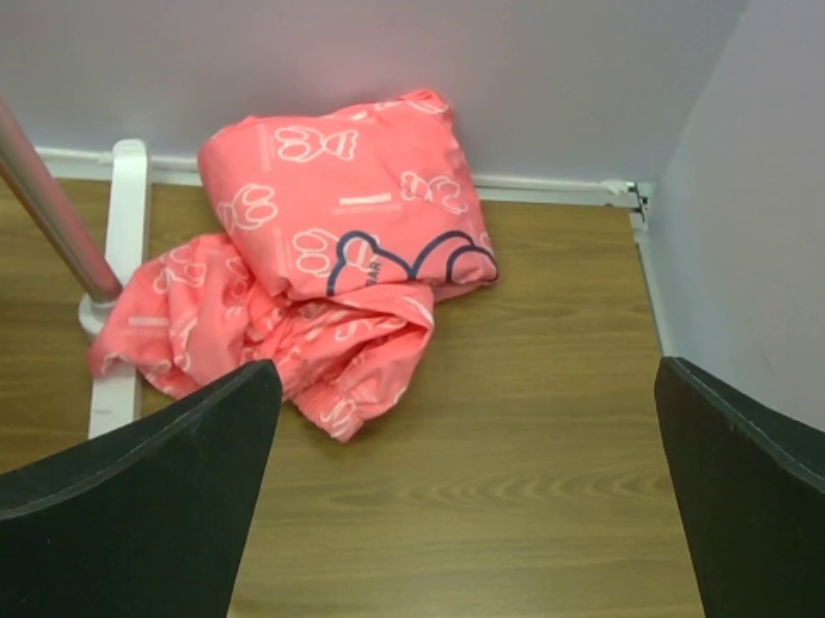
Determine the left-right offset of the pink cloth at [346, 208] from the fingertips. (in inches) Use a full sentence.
Laterally, the pink cloth at [346, 208] lies away from the gripper tips by 4.3 inches to the left.
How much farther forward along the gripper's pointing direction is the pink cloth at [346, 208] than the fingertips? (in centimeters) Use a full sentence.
Ignoring sideways offset, the pink cloth at [346, 208] is ahead of the fingertips along the gripper's axis by 32.0 centimeters.
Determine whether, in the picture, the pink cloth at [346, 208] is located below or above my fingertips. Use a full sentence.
The pink cloth at [346, 208] appears above the fingertips in the picture.
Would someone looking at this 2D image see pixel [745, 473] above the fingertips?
No.
